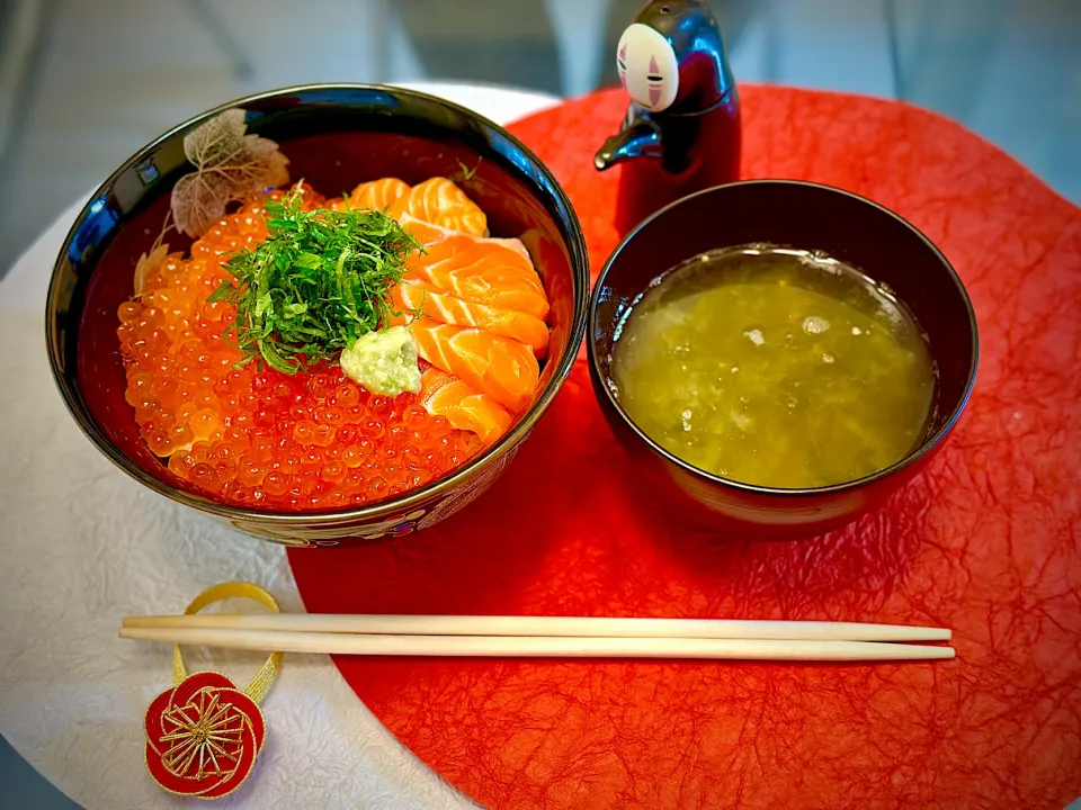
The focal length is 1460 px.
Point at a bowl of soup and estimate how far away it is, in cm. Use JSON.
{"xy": [779, 352], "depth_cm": 42.3}
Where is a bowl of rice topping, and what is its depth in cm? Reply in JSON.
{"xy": [321, 309], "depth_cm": 40.7}
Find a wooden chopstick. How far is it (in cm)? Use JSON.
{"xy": [526, 644], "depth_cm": 39.7}
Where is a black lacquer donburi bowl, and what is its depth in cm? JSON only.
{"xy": [329, 165], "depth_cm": 44.6}
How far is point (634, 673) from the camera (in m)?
0.396
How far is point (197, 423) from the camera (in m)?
0.399
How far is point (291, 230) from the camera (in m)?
0.413
